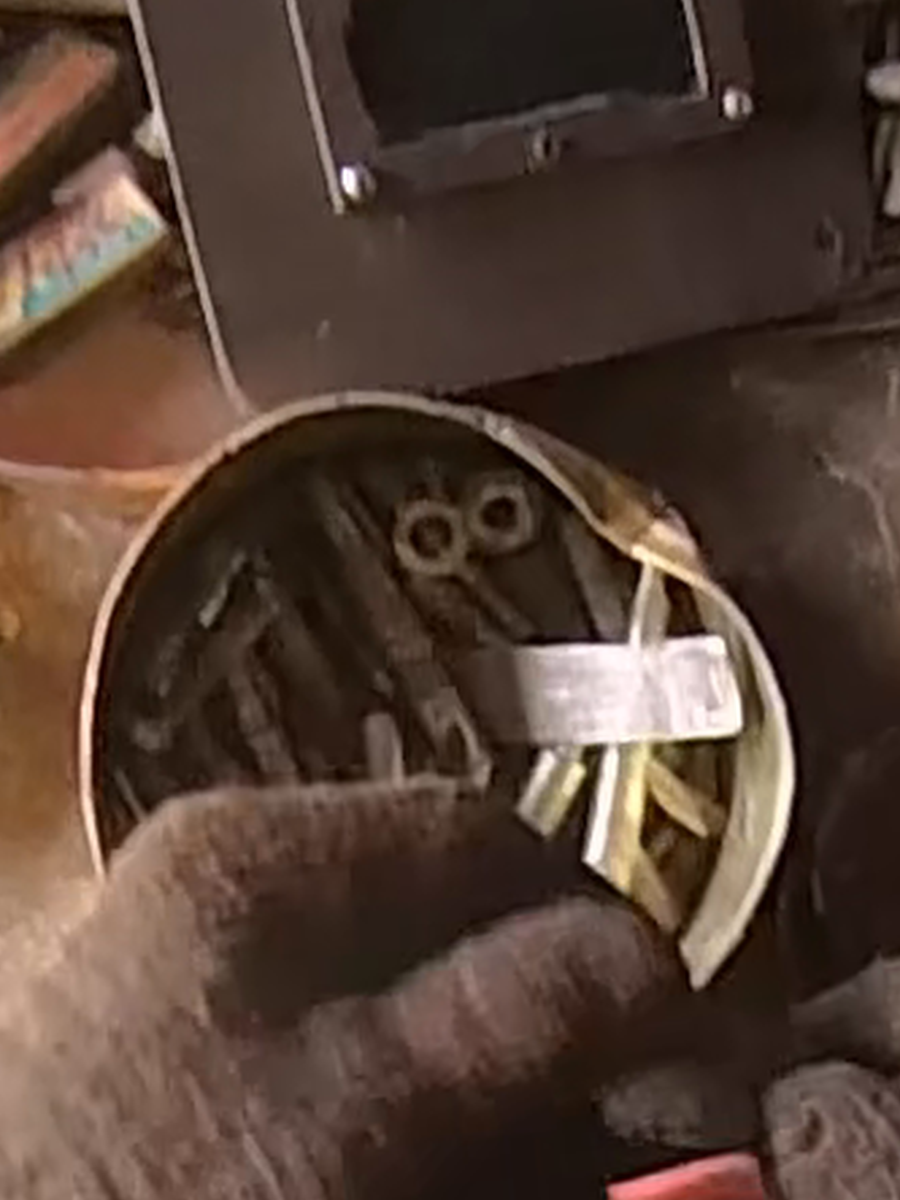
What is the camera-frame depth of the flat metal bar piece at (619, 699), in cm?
52.2
